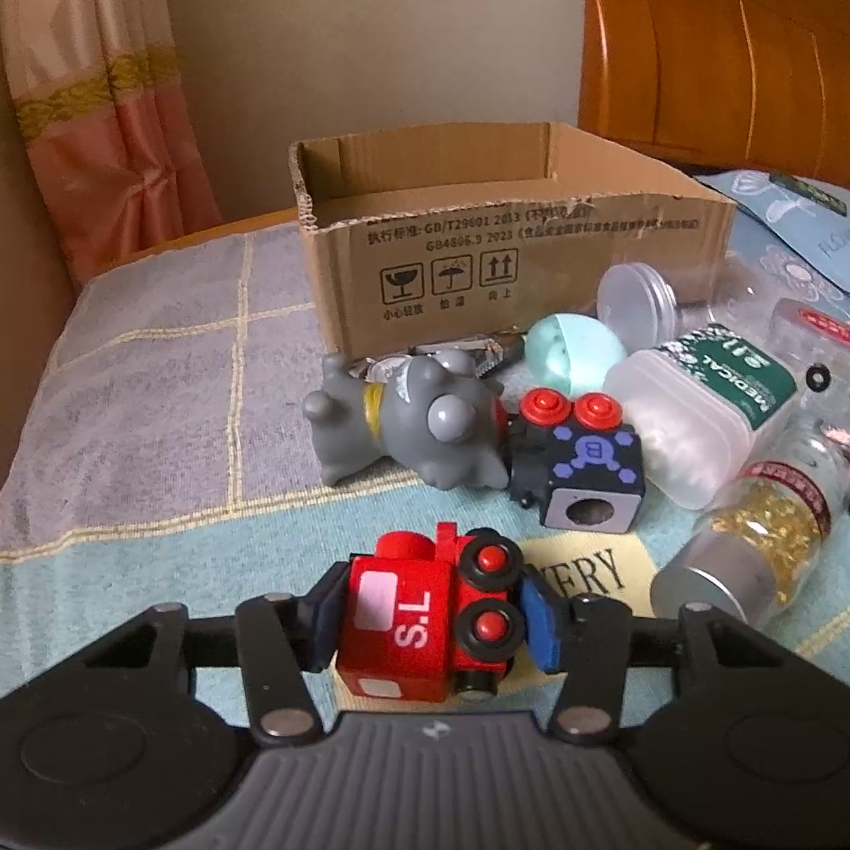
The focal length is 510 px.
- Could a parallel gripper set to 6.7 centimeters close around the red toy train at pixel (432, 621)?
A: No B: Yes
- B
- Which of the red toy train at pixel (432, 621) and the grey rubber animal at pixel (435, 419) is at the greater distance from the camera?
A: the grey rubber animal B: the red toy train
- A
